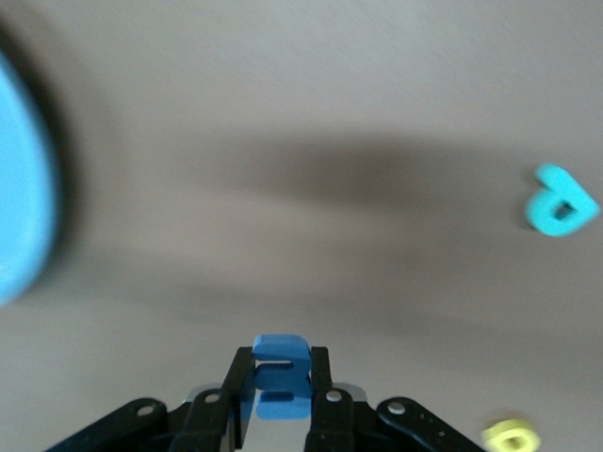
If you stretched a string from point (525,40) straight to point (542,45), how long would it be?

Approx. 0.8 cm.

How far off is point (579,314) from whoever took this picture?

Approx. 19.5 cm.

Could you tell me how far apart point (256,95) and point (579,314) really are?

Approx. 20.5 cm.

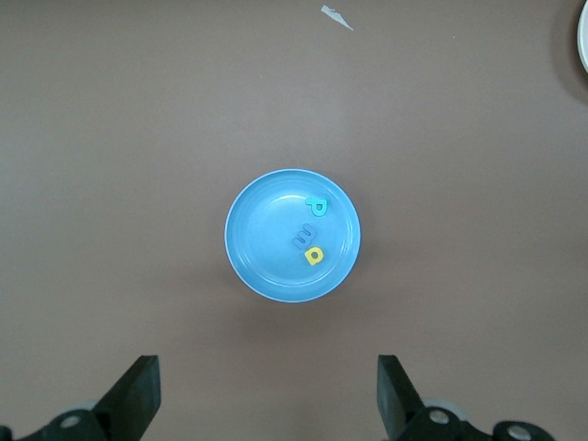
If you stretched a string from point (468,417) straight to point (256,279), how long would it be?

Approx. 41.6 cm.

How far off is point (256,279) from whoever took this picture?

Approx. 55.4 cm.

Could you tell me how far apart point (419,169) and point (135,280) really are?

Approx. 46.5 cm.

